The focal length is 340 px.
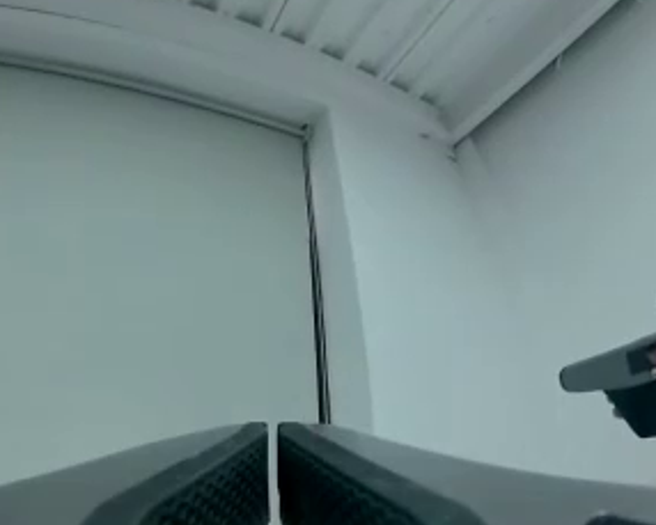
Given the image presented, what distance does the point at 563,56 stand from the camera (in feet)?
5.303

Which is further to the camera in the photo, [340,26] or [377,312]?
[340,26]

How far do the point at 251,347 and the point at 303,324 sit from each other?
0.240m

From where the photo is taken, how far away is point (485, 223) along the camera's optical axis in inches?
75.82

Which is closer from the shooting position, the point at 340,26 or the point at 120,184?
the point at 120,184

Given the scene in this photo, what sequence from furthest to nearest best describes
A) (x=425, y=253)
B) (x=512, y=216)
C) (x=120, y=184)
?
(x=512, y=216) > (x=425, y=253) > (x=120, y=184)

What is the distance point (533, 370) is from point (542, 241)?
0.635 meters

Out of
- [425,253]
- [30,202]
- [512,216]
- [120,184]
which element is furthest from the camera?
[512,216]

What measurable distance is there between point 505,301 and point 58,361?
195.4cm

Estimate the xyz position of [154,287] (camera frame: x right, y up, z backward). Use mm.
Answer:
(-561, -86, -1033)

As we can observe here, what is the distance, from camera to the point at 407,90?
196.7 cm

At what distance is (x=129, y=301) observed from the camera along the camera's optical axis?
0.969 m

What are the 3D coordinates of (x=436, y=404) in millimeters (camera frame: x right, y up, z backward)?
(405, -514, -1214)

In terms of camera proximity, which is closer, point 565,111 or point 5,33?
point 5,33

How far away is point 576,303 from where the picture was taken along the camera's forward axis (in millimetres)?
1491

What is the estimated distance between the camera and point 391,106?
1.828 m

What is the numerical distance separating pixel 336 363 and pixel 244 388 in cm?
35.1

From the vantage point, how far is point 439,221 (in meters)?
1.712

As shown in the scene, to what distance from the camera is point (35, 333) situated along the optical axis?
768mm

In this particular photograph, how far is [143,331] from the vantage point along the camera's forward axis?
3.152 feet

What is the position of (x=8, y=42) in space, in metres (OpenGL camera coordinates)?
(-1.332, 0.967, -0.936)

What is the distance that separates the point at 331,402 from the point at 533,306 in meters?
1.138

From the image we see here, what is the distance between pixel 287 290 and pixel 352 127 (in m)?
0.887
